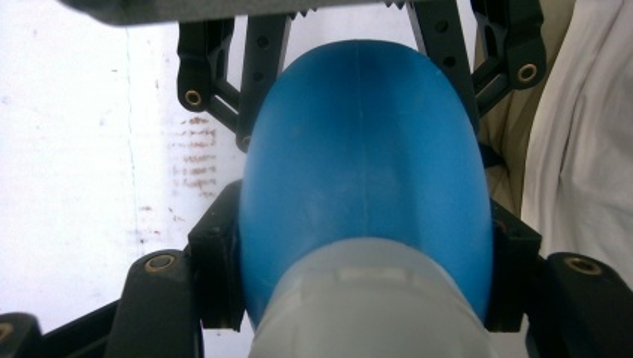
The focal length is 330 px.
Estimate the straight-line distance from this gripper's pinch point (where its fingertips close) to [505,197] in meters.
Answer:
0.346

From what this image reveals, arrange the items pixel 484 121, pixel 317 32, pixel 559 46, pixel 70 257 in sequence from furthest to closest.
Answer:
pixel 484 121
pixel 559 46
pixel 70 257
pixel 317 32

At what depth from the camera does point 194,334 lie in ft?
0.172

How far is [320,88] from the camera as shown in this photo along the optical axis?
6.8 centimetres

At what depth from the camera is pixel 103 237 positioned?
30.1 cm

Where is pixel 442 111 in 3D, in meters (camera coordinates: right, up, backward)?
(0.026, 0.014, -0.068)

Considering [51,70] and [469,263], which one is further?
[51,70]

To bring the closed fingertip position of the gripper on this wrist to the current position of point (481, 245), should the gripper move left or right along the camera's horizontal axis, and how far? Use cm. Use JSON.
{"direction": "right", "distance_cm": 2.5}

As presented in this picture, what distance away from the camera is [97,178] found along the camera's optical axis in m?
0.294

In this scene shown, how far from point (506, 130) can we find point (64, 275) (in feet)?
1.604

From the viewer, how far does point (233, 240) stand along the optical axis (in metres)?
0.076

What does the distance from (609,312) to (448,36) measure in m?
0.069

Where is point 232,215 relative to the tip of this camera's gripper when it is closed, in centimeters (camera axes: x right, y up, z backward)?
(-3.0, -0.1, 3.4)

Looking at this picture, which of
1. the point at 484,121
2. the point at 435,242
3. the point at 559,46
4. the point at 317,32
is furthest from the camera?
the point at 484,121

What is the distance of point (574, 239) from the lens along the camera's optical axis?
327 millimetres

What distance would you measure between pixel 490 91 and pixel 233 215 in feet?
0.274

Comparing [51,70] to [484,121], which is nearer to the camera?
[51,70]

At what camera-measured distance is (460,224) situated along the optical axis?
0.065 meters

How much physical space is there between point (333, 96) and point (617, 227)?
34.7cm

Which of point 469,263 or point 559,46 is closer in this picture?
point 469,263

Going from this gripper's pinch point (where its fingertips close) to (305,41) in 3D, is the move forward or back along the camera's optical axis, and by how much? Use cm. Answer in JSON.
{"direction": "forward", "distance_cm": 16.2}

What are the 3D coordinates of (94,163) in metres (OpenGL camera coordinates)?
(-0.202, 0.015, -0.292)

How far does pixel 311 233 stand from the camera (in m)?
0.061

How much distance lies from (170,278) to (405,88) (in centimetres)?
6.1

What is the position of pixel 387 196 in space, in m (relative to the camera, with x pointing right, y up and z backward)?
(0.013, -0.003, -0.062)

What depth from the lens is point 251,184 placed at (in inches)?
2.81
